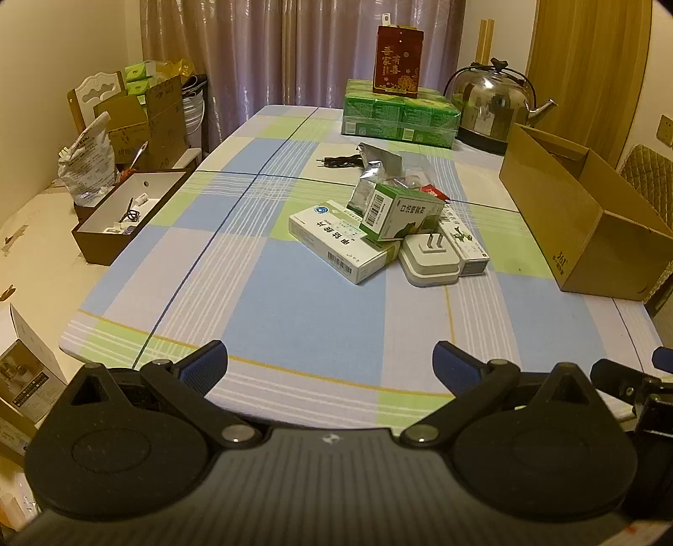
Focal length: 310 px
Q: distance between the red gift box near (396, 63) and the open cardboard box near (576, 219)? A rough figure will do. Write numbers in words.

Fifty-one centimetres.

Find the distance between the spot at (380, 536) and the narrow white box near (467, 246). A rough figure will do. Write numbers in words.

Thirty-six centimetres.

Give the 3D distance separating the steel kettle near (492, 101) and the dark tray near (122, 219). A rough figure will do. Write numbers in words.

One hundred ten centimetres.

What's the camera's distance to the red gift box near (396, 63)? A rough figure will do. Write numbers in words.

Fifty-eight centimetres.

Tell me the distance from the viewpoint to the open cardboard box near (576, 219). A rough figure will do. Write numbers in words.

Thirty-one centimetres.

